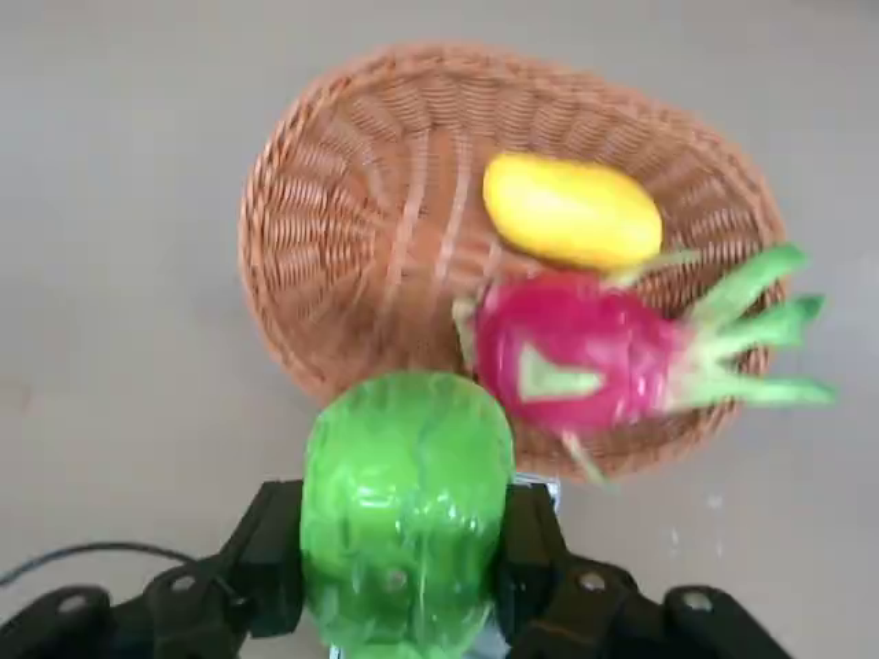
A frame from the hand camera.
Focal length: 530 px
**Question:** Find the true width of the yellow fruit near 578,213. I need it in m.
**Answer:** 0.061

